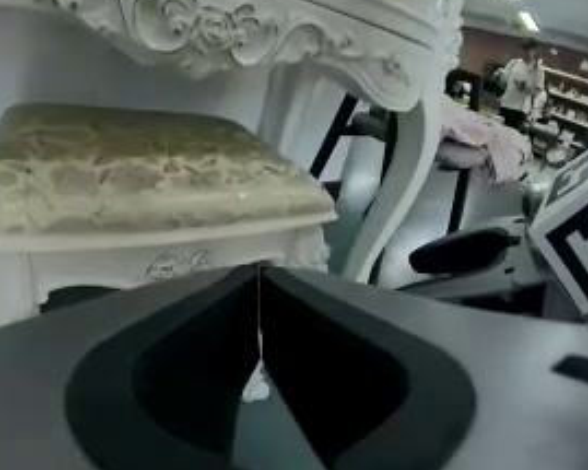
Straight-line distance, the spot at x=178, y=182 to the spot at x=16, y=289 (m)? The distance is about 0.157 m.
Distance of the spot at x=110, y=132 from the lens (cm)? About 31.2 cm from the camera.
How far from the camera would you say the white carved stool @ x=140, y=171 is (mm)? Around 266 mm.
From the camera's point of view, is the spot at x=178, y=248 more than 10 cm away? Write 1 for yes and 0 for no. 1
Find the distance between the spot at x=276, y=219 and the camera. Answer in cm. Looks like 33.2 cm.
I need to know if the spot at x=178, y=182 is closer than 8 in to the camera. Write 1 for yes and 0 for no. 0
